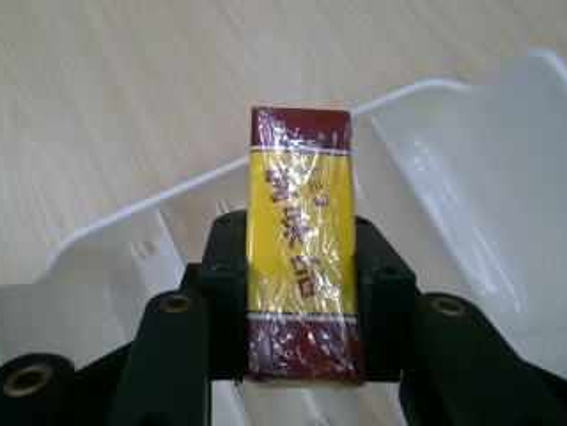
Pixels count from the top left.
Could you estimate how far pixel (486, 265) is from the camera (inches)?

9 inches

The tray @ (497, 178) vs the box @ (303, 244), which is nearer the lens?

The box

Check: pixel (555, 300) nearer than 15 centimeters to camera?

No

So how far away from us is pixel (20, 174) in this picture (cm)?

22 centimeters

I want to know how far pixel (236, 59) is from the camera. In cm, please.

25 centimeters

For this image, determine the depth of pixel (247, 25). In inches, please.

10 inches

